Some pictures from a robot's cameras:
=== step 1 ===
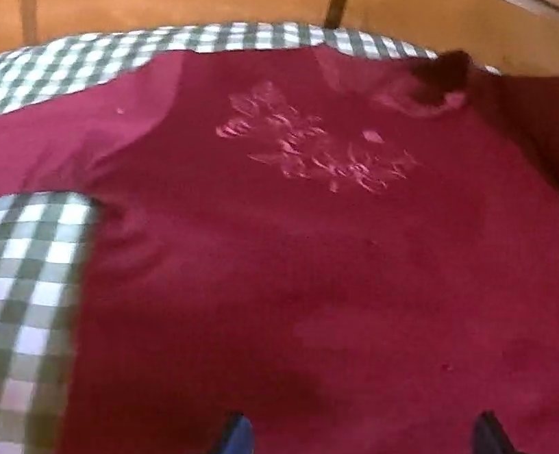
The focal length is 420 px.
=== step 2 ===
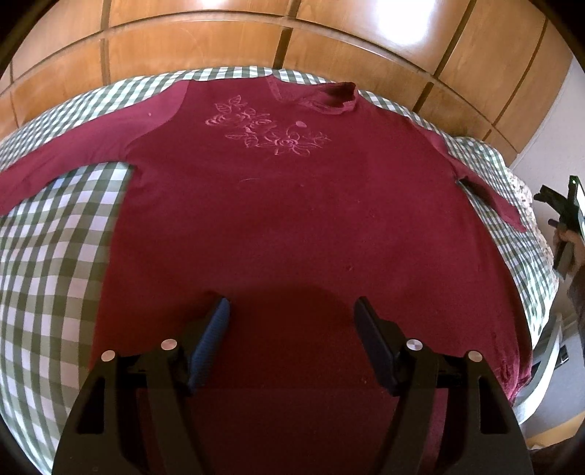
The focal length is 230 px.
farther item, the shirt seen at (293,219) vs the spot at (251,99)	The spot at (251,99)
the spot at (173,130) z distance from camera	7.3 in
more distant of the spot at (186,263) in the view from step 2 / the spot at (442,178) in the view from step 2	The spot at (442,178) in the view from step 2
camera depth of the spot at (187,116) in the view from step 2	7.9 in
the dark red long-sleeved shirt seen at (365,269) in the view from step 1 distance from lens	8.4 in
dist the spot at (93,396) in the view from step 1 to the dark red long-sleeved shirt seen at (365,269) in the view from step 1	5.6 in
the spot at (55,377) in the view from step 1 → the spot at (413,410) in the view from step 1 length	6.1 in
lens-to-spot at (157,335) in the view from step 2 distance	4.0 in
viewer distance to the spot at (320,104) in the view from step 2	11.0 in
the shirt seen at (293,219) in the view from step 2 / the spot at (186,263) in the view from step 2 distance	3.2 in
